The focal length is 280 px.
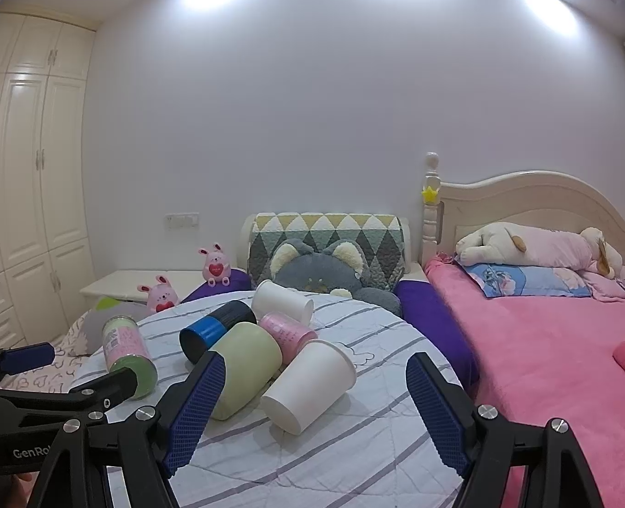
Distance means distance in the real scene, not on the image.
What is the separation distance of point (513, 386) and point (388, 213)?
3.151ft

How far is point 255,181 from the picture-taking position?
4.371 feet

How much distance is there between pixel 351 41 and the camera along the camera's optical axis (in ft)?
3.491

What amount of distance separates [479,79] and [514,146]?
377 mm

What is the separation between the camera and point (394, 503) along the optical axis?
0.152 meters

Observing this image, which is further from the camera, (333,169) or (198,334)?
(333,169)

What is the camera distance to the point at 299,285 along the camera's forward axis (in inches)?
40.46

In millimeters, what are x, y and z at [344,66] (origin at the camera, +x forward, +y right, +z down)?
(1111, 144, -884)

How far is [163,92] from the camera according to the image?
1.257 meters

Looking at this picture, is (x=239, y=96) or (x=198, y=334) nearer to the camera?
(x=198, y=334)

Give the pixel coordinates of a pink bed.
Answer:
[549, 358]

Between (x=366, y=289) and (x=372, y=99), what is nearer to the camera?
(x=366, y=289)

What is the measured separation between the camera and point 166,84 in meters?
1.241

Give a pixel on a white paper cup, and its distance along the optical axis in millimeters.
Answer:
(310, 393), 242 millimeters

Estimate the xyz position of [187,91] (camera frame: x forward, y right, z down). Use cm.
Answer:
(124.0, -66.7, -89.8)

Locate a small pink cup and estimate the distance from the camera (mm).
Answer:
[287, 333], 344 mm

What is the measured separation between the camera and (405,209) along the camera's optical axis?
4.134 feet

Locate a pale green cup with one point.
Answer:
[244, 370]

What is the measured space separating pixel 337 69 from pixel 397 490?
1.431m

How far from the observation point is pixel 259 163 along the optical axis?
1.304m

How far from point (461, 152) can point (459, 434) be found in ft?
4.494
